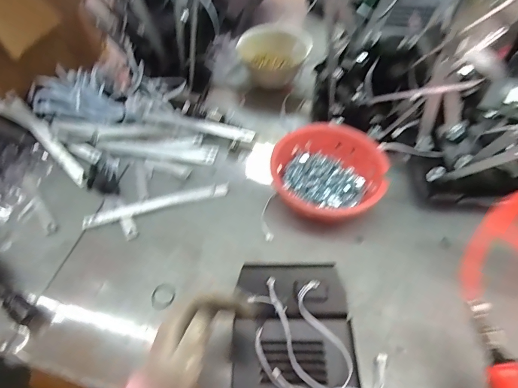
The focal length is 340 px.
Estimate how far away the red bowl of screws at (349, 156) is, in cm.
54.9
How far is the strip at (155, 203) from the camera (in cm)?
57.4
